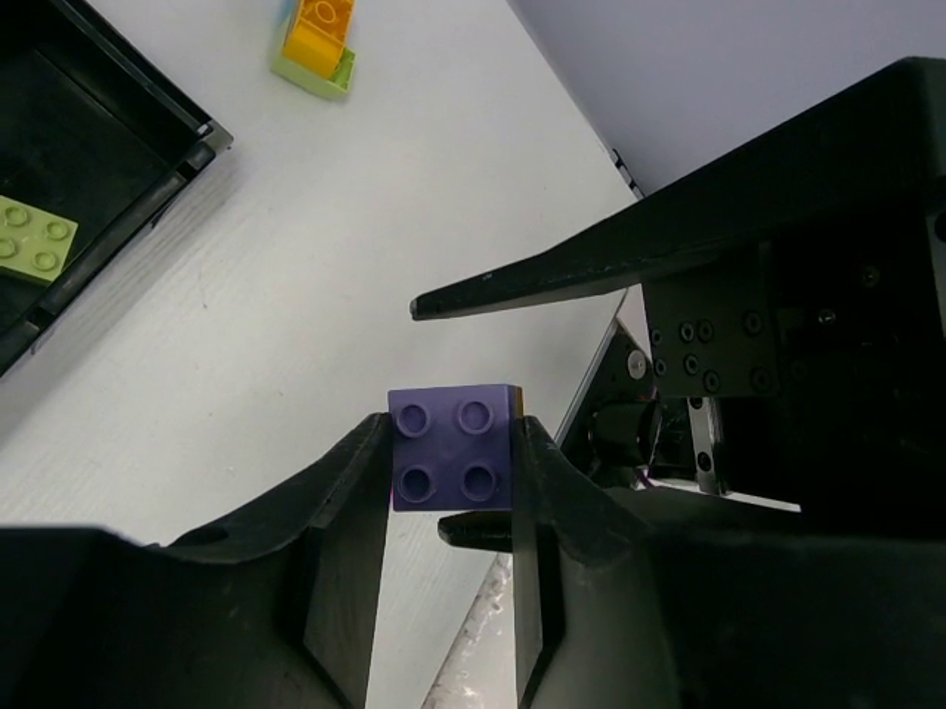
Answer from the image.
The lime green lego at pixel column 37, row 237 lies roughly 10 inches from the fingertips.
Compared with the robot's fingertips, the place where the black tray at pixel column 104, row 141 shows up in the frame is higher.
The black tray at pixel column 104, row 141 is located 11 inches from the end effector's fingertips.
